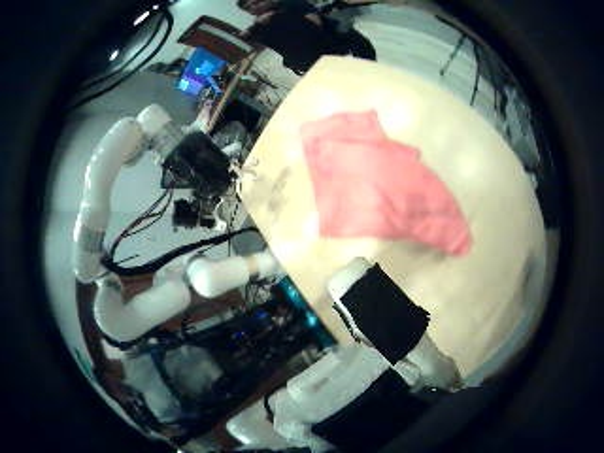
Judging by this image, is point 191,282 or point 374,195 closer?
point 374,195

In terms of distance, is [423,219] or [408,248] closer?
[423,219]

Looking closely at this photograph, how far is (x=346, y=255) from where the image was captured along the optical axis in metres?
0.35

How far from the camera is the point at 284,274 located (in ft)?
1.74

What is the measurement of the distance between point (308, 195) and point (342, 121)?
0.23 meters

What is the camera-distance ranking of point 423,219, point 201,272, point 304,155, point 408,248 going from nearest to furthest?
point 423,219 < point 408,248 < point 201,272 < point 304,155

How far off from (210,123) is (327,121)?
1089 mm

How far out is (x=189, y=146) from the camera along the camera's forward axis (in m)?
0.21

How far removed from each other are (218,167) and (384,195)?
34.1cm

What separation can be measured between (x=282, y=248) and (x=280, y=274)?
0.13m

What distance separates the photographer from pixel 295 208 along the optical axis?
45.1cm

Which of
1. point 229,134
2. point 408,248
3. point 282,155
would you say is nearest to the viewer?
point 408,248

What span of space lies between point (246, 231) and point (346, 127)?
1.688 feet

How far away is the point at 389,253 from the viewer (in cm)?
28.9

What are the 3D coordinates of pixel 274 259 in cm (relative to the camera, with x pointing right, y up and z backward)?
(-8.2, -13.4, -50.6)

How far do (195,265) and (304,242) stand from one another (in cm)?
31.5

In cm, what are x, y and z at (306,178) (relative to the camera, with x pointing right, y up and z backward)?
(2.9, 13.5, -42.4)

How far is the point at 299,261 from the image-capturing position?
443 mm

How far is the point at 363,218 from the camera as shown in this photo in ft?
0.94

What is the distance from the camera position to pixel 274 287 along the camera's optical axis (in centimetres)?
58.8

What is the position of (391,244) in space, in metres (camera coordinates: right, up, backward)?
(0.215, -0.050, -0.287)

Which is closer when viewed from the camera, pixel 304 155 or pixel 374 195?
pixel 374 195

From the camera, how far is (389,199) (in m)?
0.25
